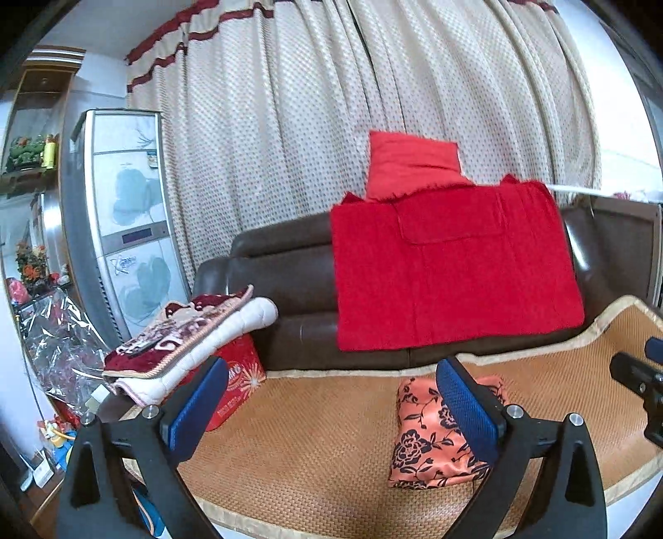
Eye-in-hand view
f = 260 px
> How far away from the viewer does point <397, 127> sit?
880mm.
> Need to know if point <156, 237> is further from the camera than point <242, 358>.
Yes.
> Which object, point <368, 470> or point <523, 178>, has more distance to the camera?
Point <523, 178>.
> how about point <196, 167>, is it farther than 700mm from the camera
Yes.
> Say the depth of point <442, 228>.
705mm.
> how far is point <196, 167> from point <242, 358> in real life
1077mm.
